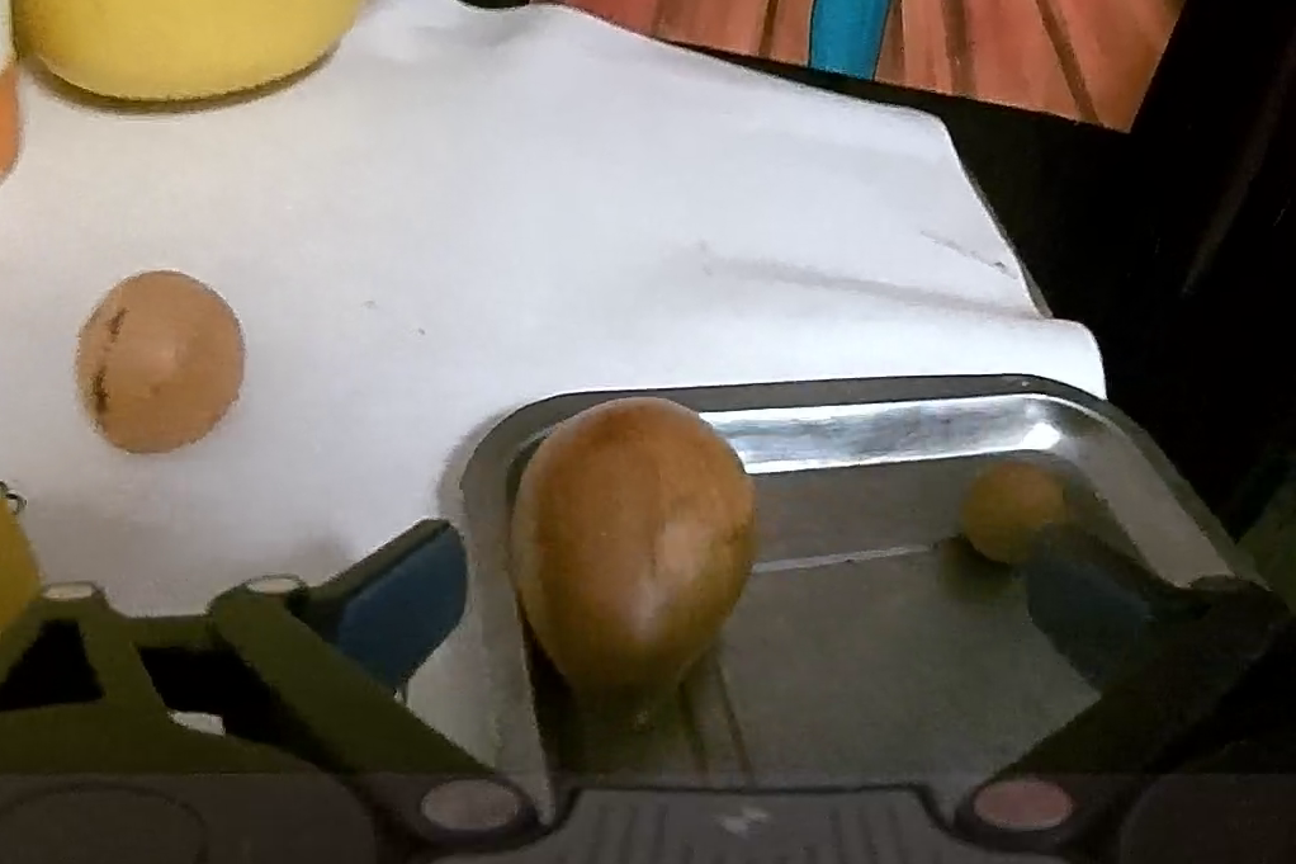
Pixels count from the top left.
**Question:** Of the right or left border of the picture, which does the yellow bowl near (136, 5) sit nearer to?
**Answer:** left

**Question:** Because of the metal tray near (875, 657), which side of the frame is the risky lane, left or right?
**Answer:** right

